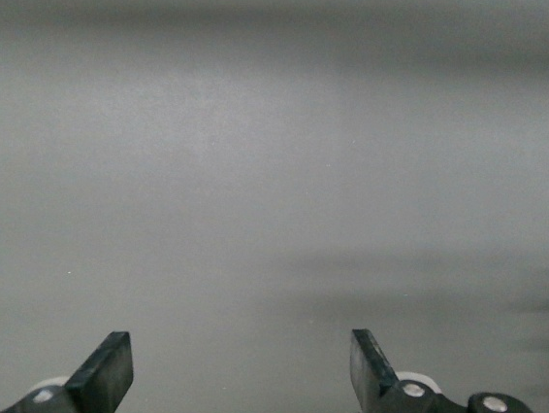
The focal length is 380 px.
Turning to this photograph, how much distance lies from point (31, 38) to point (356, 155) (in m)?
0.531

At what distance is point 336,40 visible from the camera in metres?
0.569

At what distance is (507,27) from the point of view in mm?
567

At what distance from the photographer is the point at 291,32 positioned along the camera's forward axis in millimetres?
568

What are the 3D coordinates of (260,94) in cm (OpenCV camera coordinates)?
(-2.2, -17.0, 57.7)

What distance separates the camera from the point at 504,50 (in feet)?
1.871

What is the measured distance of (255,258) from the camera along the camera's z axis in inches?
23.68

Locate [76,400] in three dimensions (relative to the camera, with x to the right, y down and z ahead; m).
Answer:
(-0.060, 0.058, 0.109)

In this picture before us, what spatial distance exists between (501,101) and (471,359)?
41.3 centimetres

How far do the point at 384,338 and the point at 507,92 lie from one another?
1.401 ft

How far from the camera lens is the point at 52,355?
2.025 ft

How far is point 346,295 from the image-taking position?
1.993 feet

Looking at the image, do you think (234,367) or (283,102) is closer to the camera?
(283,102)

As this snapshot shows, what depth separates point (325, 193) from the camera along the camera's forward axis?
591 millimetres

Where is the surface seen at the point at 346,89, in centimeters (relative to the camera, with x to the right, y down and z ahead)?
(10.9, -17.7, 57.6)

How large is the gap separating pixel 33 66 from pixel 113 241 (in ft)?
0.972

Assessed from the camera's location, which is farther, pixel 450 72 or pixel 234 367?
pixel 234 367

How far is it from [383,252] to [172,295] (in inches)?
13.72

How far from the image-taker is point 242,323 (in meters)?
0.612

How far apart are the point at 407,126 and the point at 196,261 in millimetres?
392
